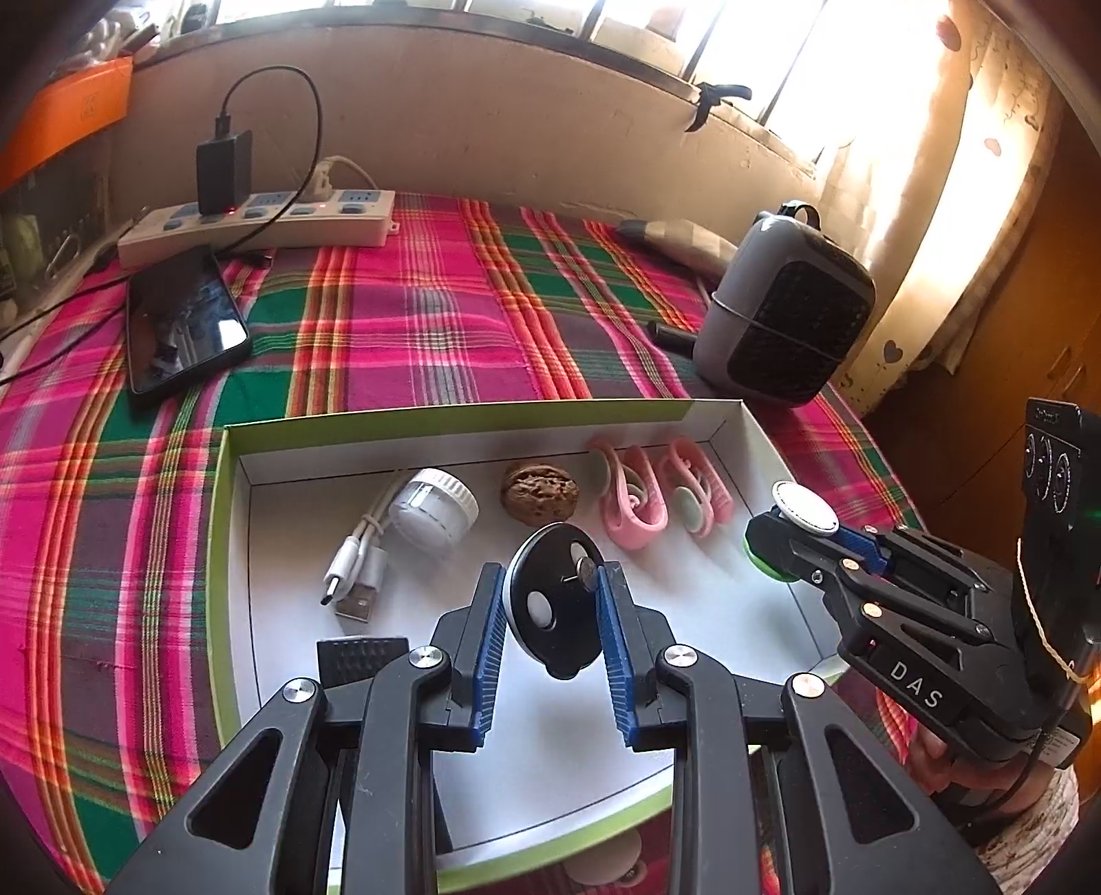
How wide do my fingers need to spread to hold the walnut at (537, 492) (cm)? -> approx. 2.9 cm
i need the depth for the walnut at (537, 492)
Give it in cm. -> approx. 15.3 cm
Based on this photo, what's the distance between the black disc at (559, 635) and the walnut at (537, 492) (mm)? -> approx. 57 mm
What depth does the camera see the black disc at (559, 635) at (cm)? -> approx. 11.0 cm
